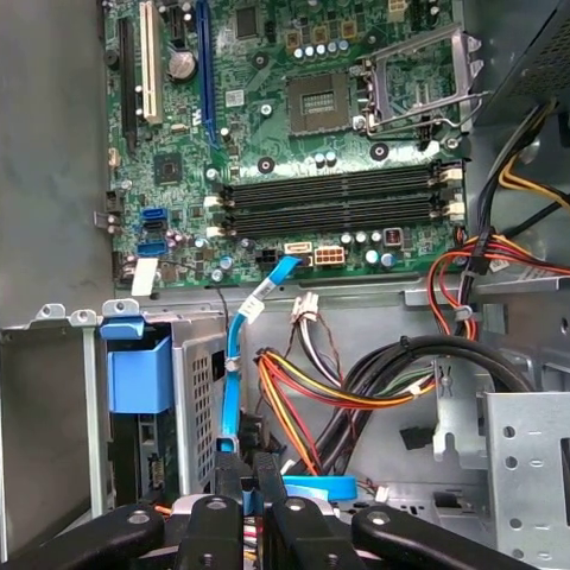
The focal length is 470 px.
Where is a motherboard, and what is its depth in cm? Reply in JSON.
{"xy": [282, 127], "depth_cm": 32.3}
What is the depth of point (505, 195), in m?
0.294
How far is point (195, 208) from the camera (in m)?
0.335
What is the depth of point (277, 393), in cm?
26.7
